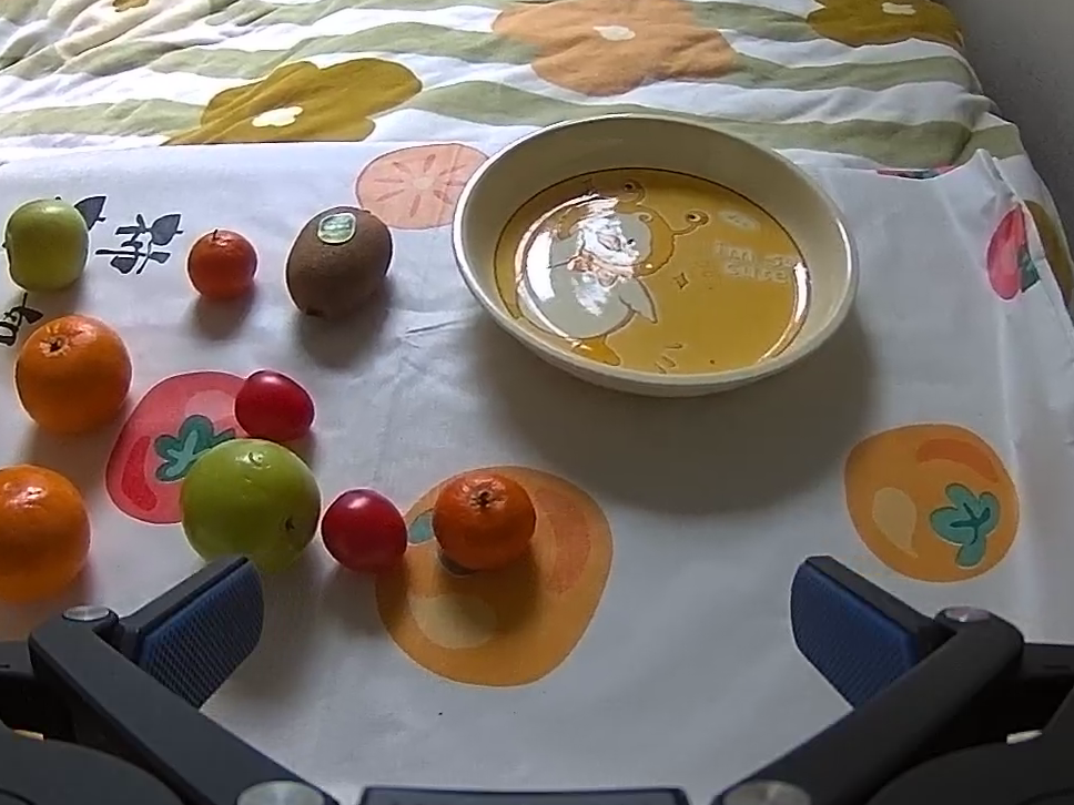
Is the breadth of the kiwi smaller than 5 in? (yes/no)
Answer:
yes
From this vantage point, how far off is the orange at pixel (19, 535)? A rough figure will do.
Answer:
11 in
I'd like the distance from the camera to the larger green apple at pixel (246, 493). A rough figure will do.
Answer:
11 in
Estimate how far from the lens the kiwi is. A rough figure will do.
Answer:
15 in
